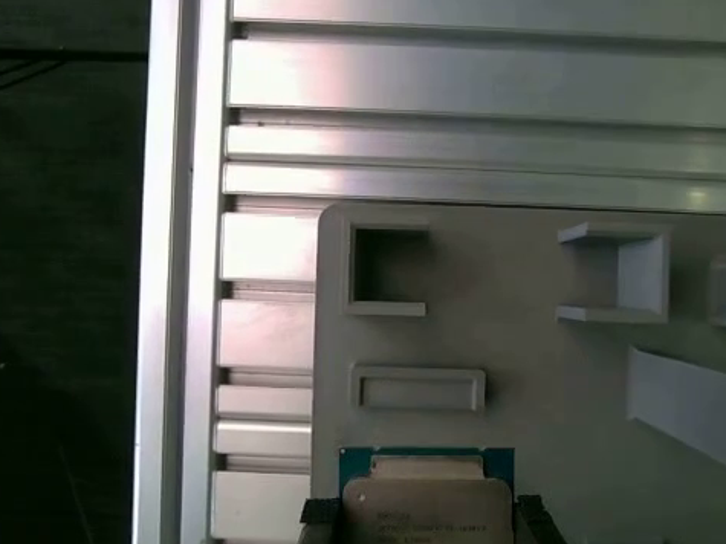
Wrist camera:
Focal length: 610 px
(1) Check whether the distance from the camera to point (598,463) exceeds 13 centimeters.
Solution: Yes.
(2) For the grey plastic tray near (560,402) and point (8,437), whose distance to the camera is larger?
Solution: Point (8,437).
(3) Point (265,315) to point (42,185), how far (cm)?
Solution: 105.7 centimeters.
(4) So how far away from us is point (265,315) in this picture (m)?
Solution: 0.282 meters.
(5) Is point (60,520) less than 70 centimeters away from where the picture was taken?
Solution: No.
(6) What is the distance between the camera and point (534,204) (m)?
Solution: 0.276 meters.
